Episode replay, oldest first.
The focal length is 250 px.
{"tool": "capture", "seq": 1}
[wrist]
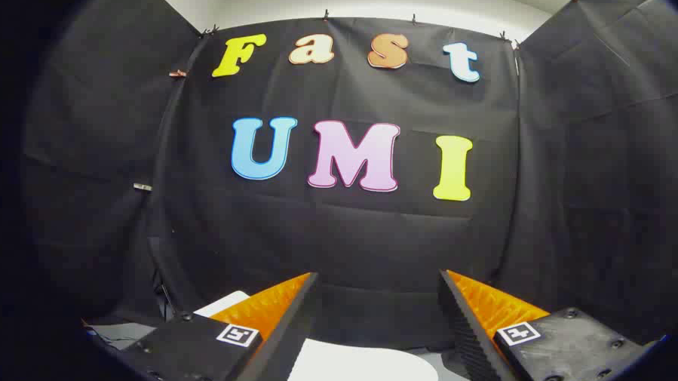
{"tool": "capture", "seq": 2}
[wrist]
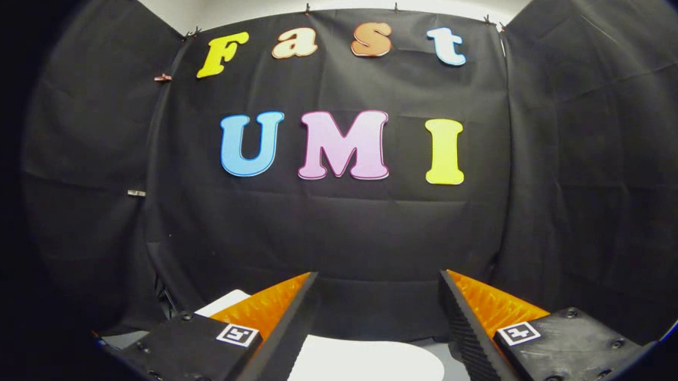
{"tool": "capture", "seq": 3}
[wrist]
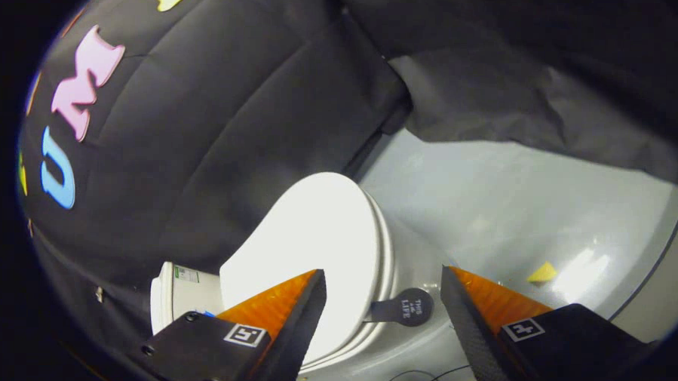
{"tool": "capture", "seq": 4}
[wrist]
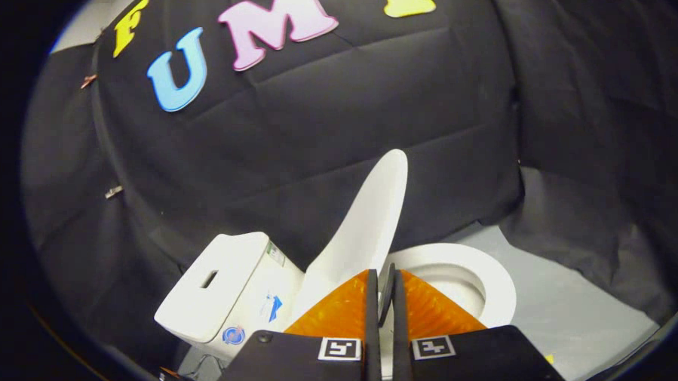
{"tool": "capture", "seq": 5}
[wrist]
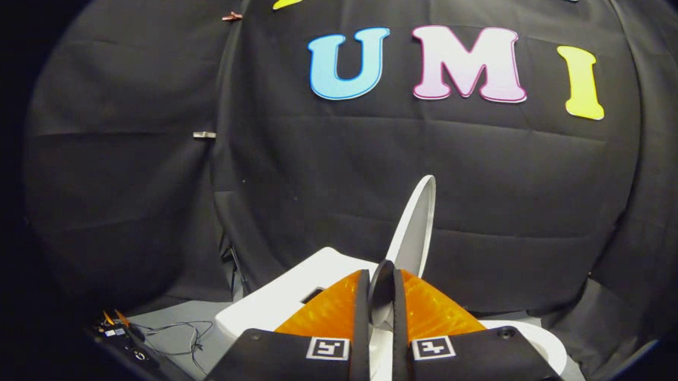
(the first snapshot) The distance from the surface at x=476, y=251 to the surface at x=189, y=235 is 133.2 cm.
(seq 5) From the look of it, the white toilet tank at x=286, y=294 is 38.8 cm from the camera.
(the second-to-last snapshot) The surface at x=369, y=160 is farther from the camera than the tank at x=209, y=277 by 29.0 cm.
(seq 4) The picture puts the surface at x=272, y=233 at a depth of 95.0 cm.
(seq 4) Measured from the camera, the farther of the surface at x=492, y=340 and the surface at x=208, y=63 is the surface at x=208, y=63.
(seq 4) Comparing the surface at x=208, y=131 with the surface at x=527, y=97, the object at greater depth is the surface at x=208, y=131.
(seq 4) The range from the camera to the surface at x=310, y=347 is 6.8 cm.
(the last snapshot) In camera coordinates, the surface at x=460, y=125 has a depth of 64.2 cm.
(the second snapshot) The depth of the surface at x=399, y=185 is 91.8 cm.
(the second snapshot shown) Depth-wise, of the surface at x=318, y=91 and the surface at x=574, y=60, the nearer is the surface at x=574, y=60.
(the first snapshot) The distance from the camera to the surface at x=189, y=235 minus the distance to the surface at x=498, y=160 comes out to 19.1 cm.
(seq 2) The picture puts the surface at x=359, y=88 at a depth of 100.5 cm.
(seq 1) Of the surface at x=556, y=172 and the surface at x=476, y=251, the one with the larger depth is the surface at x=476, y=251.
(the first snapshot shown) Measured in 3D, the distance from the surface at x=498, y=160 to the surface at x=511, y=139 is 14.8 cm.
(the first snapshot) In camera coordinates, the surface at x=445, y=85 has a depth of 99.6 cm.
